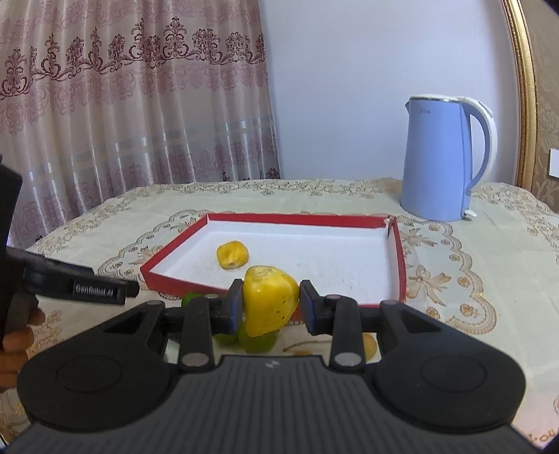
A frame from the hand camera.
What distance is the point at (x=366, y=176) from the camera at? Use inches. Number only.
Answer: 48.6
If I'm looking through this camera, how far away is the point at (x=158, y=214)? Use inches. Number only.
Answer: 23.5
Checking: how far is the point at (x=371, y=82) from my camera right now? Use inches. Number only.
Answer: 40.5
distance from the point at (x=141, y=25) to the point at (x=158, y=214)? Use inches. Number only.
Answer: 35.0
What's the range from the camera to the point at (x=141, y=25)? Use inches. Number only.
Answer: 30.5
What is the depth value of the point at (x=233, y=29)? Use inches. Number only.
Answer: 43.7
